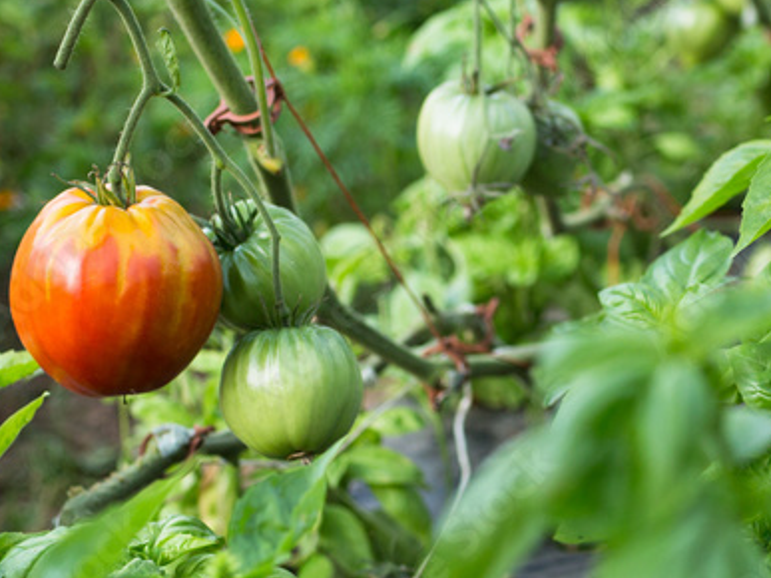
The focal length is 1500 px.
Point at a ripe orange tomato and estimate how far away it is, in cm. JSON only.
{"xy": [114, 291], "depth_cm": 54.8}
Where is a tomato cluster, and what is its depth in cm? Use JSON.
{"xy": [174, 303], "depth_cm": 55.9}
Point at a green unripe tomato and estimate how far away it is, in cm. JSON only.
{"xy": [289, 389], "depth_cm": 60.3}
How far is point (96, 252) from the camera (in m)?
0.548
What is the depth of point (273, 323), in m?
0.626
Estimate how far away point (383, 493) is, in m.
0.818
